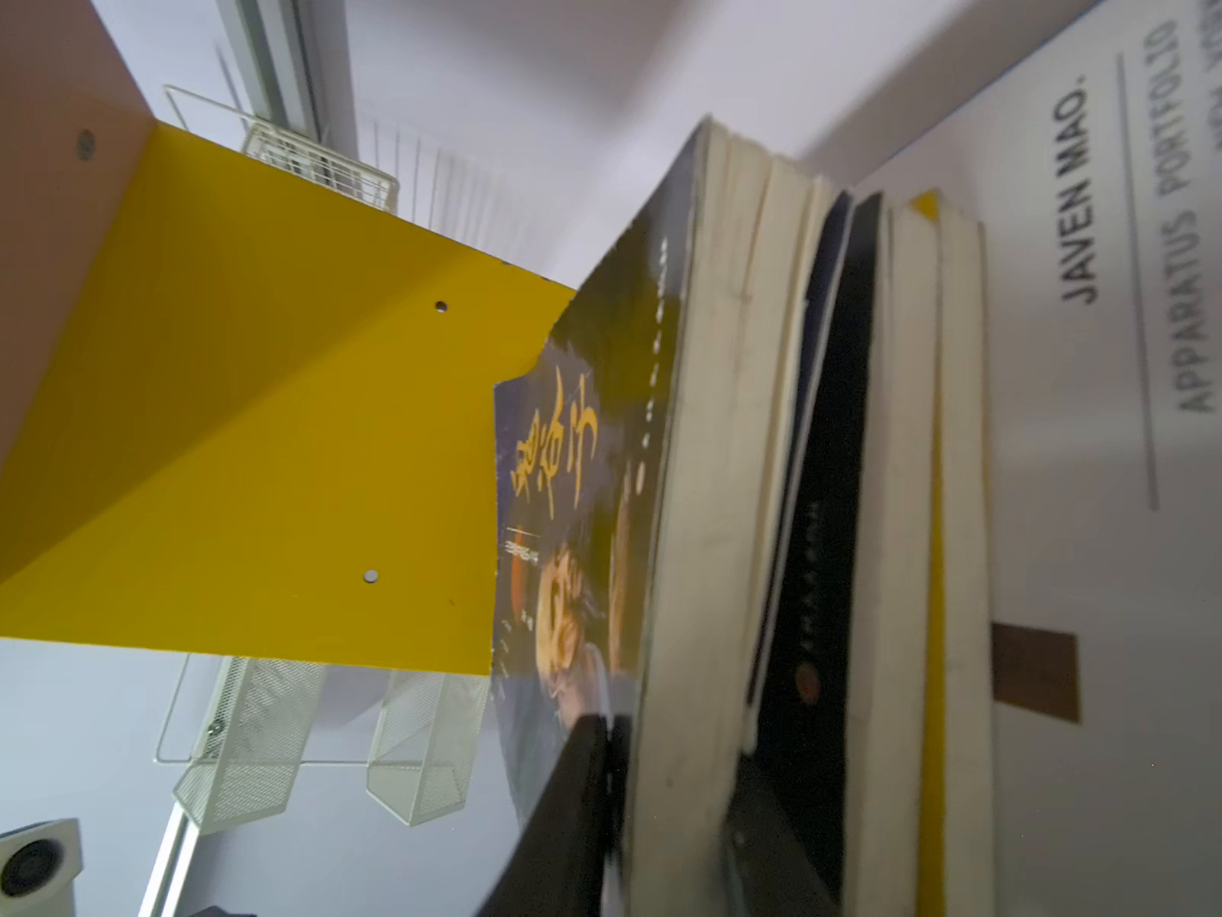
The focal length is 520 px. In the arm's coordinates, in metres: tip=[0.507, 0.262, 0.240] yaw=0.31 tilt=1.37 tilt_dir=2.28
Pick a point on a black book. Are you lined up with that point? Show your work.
Black book: at (829, 556)
Going straight down, the gripper lands at: (848, 758)
Gap right in the picture: about 0.035 m (measured in the arm's xy plane; from this camera angle, the point appears left of the landing spot)
Gap up in the picture: about 0.023 m
Picture right, in the arm's axes = (cos(yaw), sin(yaw)) = (cos(0.31), sin(0.31)) = (0.952, 0.305)
Picture up, in the arm's axes = (-sin(yaw), cos(yaw)) = (-0.305, 0.952)
Move = gap right * picture right + gap up * picture up = 0.035 * (0.952, 0.305) + 0.023 * (-0.305, 0.952) = (0.026, 0.033) m
New position = tip + move = (0.507, 0.262) + (0.026, 0.033) = (0.533, 0.295) m
Distance to move = sqrt(0.026^2 + 0.033^2) = 0.042 m
Lined up (within 0.02 m)? 0.042 >= 0.02, so no
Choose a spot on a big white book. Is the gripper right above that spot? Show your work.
Big white book: at (1196, 556)
Going straight down, the gripper lands at: (848, 758)
Gap right in the picture: about 0.072 m
Gap up in the picture: about 0.014 m
Picture right, in the arm's axes = (cos(yaw), sin(yaw)) = (cos(0.31), sin(0.31)) = (0.952, 0.305)
Picture up, in the arm's axes = (-sin(yaw), cos(yaw)) = (-0.305, 0.952)
Move = gap right * picture right + gap up * picture up = 0.072 * (0.952, 0.305) + 0.014 * (-0.305, 0.952) = (0.064, 0.035) m
New position = tip + move = (0.507, 0.262) + (0.064, 0.035) = (0.571, 0.297) m
Distance to move = sqrt(0.064^2 + 0.035^2) = 0.073 m
Lined up (within 0.02 m)? 0.073 >= 0.02, so no
